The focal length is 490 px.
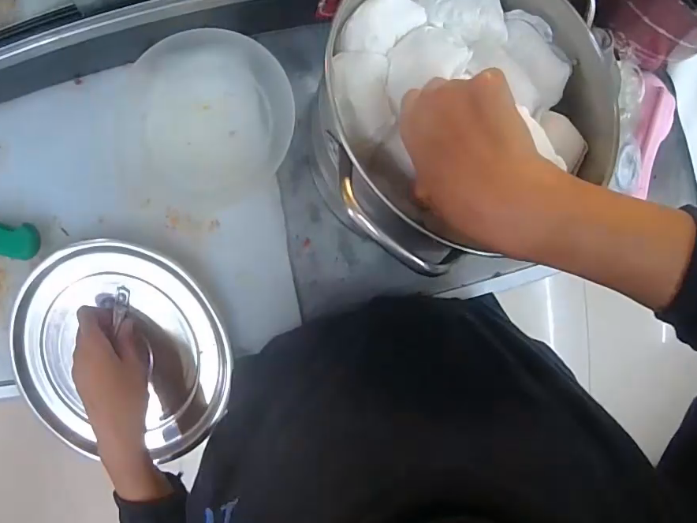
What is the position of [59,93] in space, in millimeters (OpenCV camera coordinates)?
(-279, -163, 395)

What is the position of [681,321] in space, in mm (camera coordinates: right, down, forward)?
(183, 36, 219)

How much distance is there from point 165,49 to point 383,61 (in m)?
0.193

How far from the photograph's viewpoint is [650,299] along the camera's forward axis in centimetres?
21.7

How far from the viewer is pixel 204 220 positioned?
16.79 inches

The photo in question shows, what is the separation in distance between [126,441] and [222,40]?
0.344m

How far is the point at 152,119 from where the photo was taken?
16.27 inches

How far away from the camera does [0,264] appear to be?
0.396 metres

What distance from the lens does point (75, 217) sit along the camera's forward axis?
0.405m

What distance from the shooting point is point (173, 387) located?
43.5 centimetres

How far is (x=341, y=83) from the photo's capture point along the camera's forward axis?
310mm

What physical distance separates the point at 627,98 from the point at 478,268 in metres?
0.246

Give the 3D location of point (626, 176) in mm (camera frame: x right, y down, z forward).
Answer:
(288, -80, 435)

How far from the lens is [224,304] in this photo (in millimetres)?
435

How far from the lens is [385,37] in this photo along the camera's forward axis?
0.316 meters
